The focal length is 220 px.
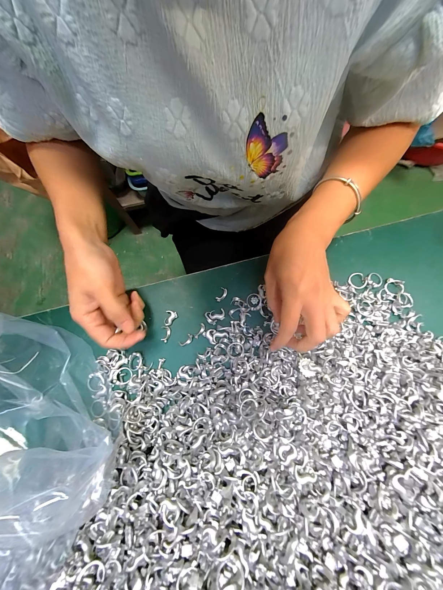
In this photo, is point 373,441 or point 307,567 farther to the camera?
point 373,441

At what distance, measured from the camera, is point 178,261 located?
3.550 feet

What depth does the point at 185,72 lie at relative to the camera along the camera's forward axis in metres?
0.15

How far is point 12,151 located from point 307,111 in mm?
948

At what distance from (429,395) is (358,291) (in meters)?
0.13

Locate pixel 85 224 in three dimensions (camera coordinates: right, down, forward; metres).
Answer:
(-0.151, -0.078, 0.241)

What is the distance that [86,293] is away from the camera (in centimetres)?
20.8

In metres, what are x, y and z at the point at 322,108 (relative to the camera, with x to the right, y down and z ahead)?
(0.081, -0.149, 0.174)

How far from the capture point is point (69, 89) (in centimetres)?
18.6

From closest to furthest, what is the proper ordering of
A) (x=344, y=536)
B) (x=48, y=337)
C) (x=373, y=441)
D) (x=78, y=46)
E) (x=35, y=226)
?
1. (x=78, y=46)
2. (x=344, y=536)
3. (x=373, y=441)
4. (x=48, y=337)
5. (x=35, y=226)

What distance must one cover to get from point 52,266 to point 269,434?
1382mm

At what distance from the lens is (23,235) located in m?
1.18

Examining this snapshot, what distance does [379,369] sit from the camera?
23.6 cm

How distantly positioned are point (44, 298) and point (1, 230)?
0.52m

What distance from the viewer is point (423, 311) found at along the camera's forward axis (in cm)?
28.0

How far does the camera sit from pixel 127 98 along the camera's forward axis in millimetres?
168

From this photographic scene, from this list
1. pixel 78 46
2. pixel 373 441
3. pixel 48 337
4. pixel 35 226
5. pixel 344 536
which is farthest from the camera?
pixel 35 226

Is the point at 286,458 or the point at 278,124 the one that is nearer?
the point at 278,124

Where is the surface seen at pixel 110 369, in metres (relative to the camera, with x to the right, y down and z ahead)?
(-0.135, 0.092, 0.265)

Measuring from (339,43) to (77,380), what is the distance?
38.7cm

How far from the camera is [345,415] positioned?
220mm

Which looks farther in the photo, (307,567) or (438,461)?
(438,461)

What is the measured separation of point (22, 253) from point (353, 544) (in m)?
1.56
